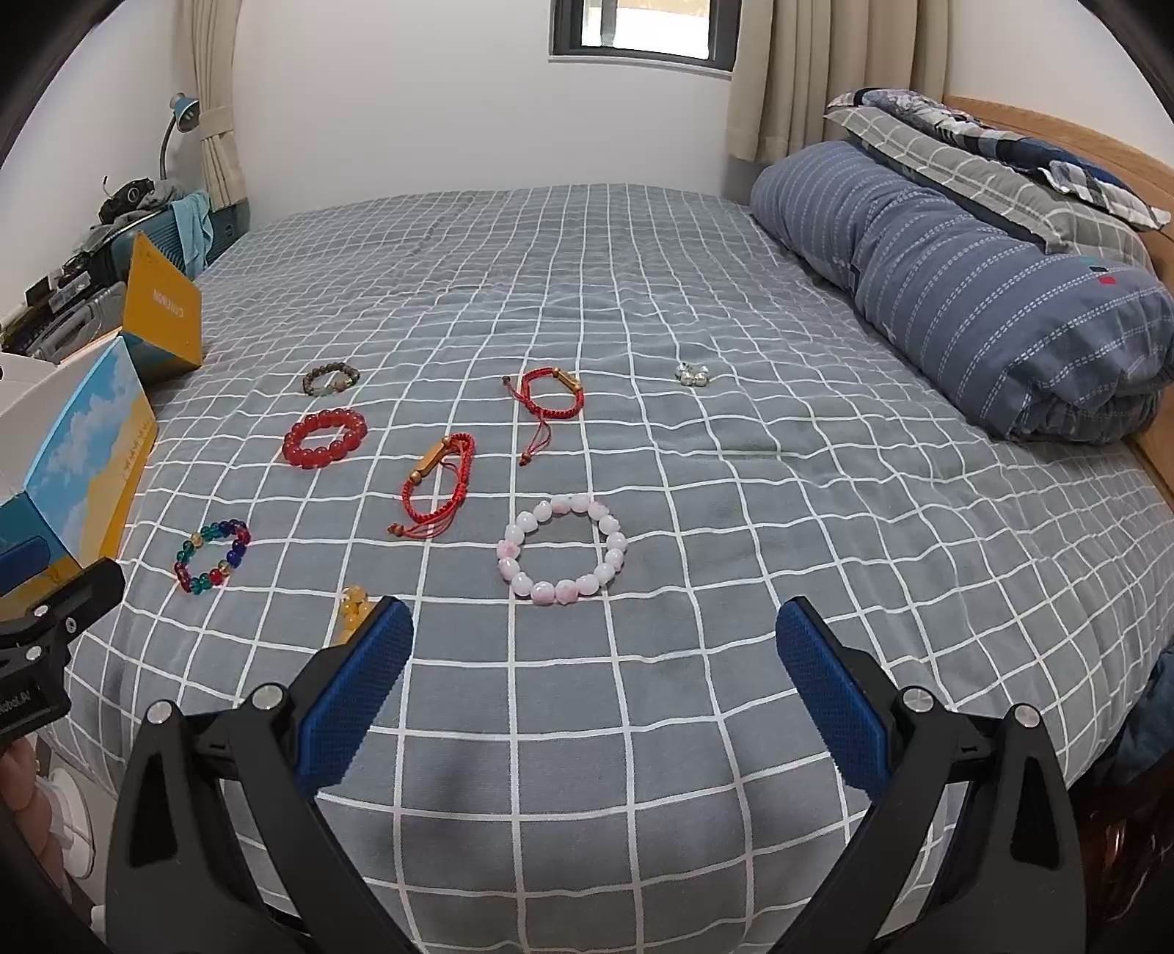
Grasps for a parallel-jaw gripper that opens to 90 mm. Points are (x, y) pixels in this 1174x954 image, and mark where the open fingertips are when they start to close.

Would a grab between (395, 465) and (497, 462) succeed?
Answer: Yes

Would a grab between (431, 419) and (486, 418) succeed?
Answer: No

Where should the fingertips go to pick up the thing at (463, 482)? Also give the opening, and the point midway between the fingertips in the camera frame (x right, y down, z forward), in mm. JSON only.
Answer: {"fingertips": [[393, 470], [492, 499]], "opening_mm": 78, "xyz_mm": [-101, 4, 275]}

